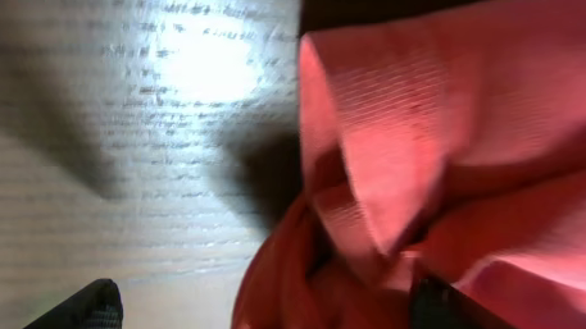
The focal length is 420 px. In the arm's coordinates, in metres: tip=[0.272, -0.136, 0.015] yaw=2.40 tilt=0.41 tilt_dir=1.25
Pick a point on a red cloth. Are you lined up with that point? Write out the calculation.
Red cloth: at (487, 108)
Going straight down, the gripper lands at: (246, 202)
Error right in the image ~ 0.043 m
Error up in the image ~ 0.043 m
Image right, in the arm's axes = (cos(yaw), sin(yaw)) = (cos(2.40), sin(2.40)) = (-0.737, 0.675)
Image up, in the arm's axes = (-sin(yaw), cos(yaw)) = (-0.675, -0.737)
Move = error right * image right + error up * image up = 0.043 * (-0.737, 0.675) + 0.043 * (-0.675, -0.737) = (-0.061, -0.003) m
Goal = tip + move = (0.272, -0.136) + (-0.061, -0.003) = (0.211, -0.139) m
Length of the move = sqrt((-0.061)**2 + (-0.003)**2) = 0.061 m
Lined up (within 0.02 m)? 0.061 >= 0.02, so no
